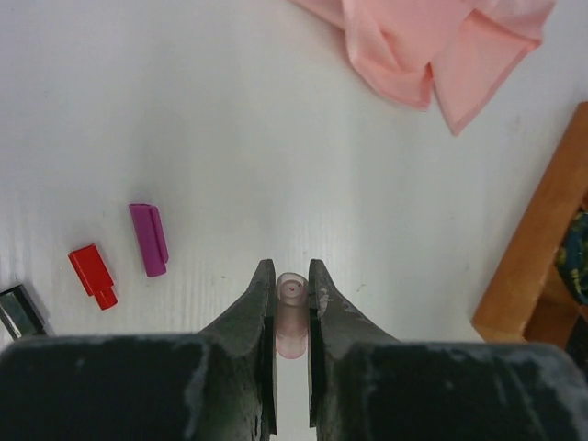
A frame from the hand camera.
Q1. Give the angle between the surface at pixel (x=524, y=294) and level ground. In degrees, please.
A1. 90°

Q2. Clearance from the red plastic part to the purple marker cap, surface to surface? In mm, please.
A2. 17 mm

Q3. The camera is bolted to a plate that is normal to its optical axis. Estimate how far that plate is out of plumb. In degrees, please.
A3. 60°

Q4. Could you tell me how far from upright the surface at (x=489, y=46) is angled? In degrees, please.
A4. 81°

